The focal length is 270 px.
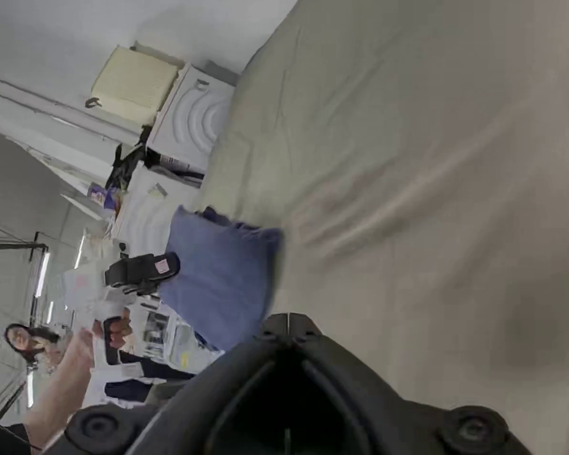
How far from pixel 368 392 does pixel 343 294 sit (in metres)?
0.130

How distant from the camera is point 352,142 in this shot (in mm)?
221

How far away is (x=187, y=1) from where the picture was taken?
3.151ft

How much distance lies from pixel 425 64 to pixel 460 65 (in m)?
0.034

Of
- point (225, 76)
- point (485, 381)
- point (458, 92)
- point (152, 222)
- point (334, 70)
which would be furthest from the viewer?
point (225, 76)

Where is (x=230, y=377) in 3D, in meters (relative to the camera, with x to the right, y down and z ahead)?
(-0.015, 0.043, 0.069)

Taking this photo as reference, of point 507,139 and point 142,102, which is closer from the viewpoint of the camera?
point 507,139

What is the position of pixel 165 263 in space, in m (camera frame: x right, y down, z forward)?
(-0.174, 0.055, 0.377)

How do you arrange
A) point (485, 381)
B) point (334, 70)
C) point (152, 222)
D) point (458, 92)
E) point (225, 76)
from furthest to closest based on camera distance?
1. point (225, 76)
2. point (152, 222)
3. point (334, 70)
4. point (458, 92)
5. point (485, 381)

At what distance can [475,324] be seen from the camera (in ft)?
0.325

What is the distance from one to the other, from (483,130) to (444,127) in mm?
28

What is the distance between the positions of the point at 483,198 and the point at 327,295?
5.23 inches

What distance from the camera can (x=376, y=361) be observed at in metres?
0.146

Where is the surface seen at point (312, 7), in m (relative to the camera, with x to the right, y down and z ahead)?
(0.066, -0.536, 0.519)

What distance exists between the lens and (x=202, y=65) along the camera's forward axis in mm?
1448

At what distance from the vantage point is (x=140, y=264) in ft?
1.212

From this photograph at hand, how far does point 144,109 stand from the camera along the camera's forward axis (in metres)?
1.321

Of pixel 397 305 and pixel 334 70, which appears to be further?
pixel 334 70

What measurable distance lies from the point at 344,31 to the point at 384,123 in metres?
0.212

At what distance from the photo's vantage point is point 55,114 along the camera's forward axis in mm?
1601

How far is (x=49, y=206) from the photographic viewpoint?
3321 millimetres

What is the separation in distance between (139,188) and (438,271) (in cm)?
130.5

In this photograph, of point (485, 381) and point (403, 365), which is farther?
point (403, 365)
